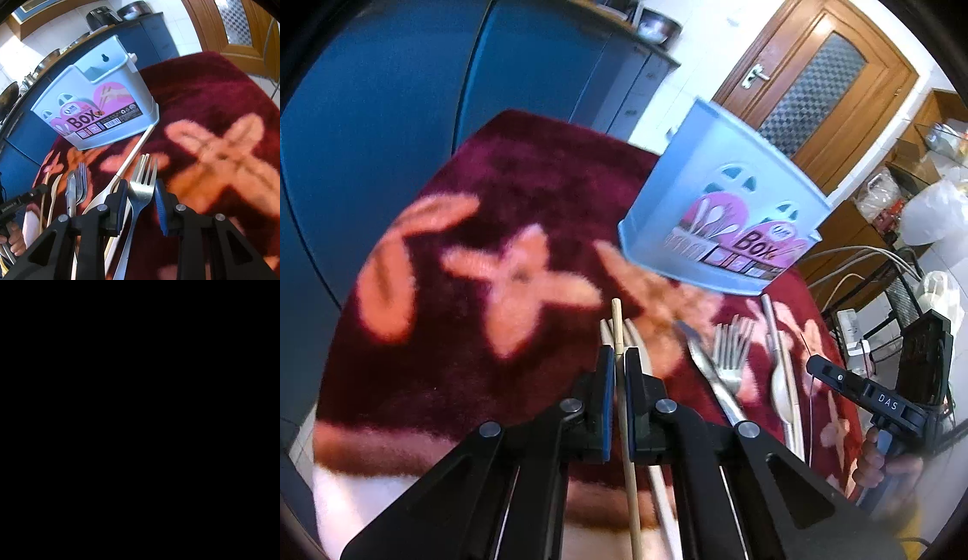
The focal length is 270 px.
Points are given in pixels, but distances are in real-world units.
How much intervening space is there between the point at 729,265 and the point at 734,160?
10.6 centimetres

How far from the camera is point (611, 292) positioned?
0.606 ft

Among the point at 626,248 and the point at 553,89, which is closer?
the point at 626,248

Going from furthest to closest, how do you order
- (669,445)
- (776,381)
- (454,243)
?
(776,381)
(454,243)
(669,445)

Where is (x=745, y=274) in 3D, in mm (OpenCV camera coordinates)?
(122, -13, 245)

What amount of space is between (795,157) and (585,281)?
1566mm

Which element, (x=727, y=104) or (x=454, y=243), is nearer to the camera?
(x=454, y=243)

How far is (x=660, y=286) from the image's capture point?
21.3cm

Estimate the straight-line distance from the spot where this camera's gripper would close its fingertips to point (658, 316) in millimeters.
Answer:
67

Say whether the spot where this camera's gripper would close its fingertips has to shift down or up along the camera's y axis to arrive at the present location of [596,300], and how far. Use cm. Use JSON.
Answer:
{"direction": "up", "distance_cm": 2.6}

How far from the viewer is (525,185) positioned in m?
0.218

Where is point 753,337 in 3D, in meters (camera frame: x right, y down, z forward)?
(0.124, 0.048, 0.227)

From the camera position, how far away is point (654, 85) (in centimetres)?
111.6

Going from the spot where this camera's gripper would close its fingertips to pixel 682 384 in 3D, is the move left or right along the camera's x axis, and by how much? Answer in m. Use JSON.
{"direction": "right", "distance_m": 0.038}

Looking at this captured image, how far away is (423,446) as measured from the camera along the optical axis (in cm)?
7.3

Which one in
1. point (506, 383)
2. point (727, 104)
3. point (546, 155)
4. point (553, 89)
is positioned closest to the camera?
point (506, 383)

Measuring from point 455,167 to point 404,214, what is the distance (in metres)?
0.081

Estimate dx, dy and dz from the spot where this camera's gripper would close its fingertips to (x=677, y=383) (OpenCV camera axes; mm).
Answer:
(34, 26, 29)

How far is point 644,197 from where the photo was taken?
21.2cm

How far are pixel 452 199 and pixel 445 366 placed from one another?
13.4cm

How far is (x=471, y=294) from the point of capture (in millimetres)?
130

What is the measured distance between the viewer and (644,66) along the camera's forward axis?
85.9 centimetres

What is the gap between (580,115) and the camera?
80.9cm

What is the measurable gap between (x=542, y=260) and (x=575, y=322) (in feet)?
0.166

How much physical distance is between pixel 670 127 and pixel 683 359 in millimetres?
1549

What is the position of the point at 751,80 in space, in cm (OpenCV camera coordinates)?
(68.9, -111.1, 96.9)

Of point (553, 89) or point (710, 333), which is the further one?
point (553, 89)
